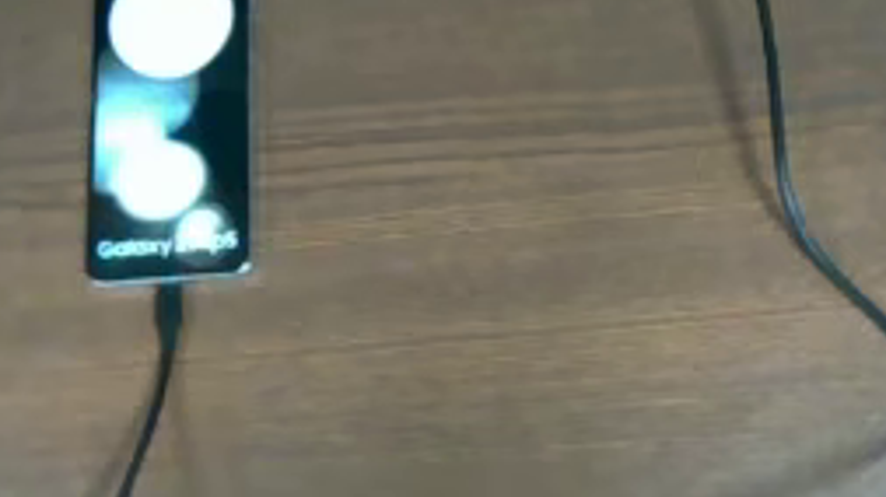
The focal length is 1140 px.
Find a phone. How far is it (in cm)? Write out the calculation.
Position in the image: (169, 71)
Opposite edges: (92, 101), (250, 101)
Size in the image = 250 - 92 = 158 px
Real size ≈ 7.0 cm
Depth = focal length * real size / size in the image = 1140 * 7.0 / 158 = 50.5 cm
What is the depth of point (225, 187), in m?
0.482
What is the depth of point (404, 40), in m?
0.499
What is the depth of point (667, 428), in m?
0.441
